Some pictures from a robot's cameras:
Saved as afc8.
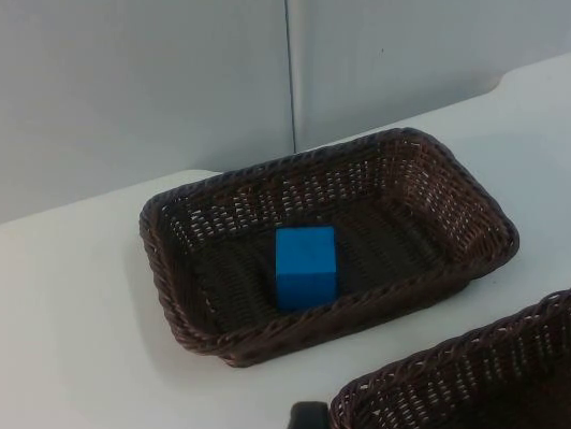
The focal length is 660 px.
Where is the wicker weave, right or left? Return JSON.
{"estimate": "right"}
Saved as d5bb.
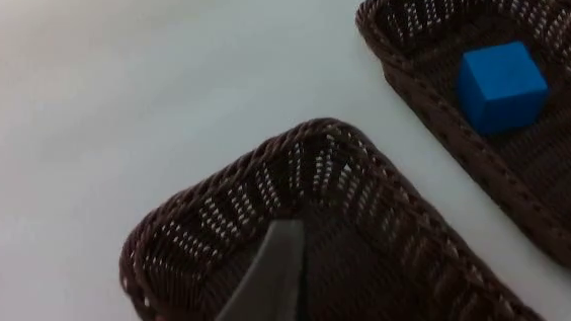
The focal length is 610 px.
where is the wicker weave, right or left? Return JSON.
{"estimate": "right"}
